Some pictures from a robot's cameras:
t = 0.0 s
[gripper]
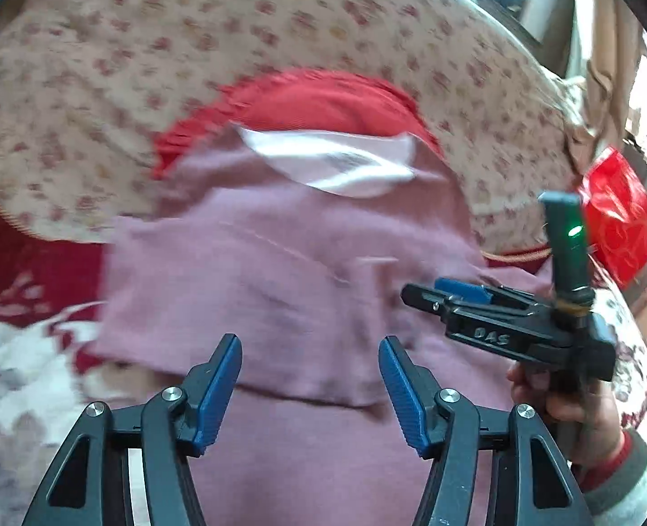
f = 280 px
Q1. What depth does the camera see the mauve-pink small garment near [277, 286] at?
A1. Somewhere near 7.9 inches.

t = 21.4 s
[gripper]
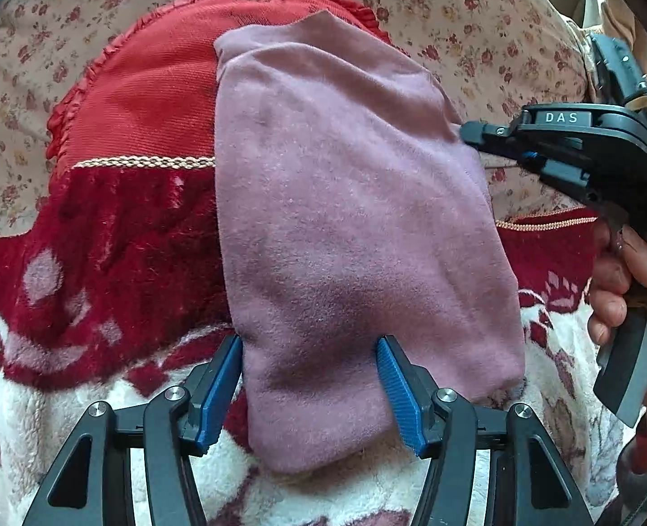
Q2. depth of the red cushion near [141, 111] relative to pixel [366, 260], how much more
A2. 0.9 inches behind.

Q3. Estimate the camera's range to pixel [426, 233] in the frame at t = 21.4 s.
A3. Depth: 5.4 inches.

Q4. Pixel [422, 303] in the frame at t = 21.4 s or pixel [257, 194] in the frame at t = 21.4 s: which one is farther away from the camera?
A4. It's pixel [422, 303] in the frame at t = 21.4 s.

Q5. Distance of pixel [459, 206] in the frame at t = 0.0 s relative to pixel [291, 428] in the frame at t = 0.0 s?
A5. About 13.5 inches, straight-line.

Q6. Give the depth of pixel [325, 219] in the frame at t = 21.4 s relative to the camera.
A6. It's roughly 4.4 inches from the lens.

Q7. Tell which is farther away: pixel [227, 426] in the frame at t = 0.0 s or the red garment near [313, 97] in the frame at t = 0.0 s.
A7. The red garment near [313, 97] in the frame at t = 0.0 s.

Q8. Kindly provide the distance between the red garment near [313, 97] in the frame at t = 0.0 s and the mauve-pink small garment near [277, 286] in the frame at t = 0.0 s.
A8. The distance is about 8.2 inches.

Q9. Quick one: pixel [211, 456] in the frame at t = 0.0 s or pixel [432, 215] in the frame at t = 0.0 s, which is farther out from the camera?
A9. Pixel [432, 215] in the frame at t = 0.0 s is the farther one.

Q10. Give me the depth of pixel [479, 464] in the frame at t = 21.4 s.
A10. The camera is 4.8 inches from pixel [479, 464] in the frame at t = 21.4 s.

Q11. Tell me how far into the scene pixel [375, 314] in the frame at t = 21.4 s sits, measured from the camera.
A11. Approximately 4.5 inches.

